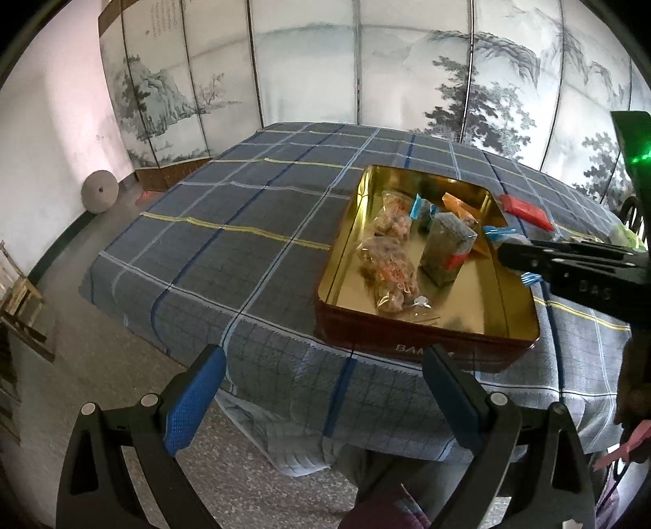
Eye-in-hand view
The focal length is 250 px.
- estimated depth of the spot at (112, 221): 166.2 cm
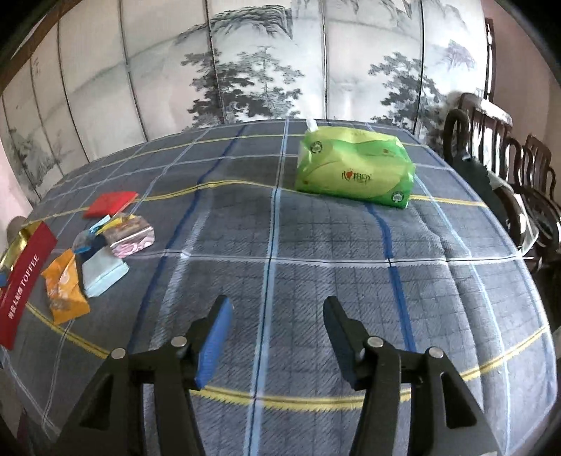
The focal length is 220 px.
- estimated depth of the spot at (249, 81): 76.3 cm
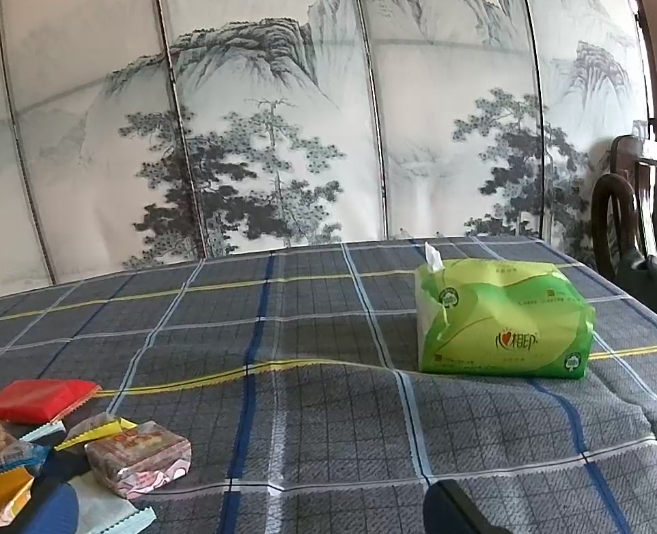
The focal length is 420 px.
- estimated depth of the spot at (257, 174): 104.1 cm
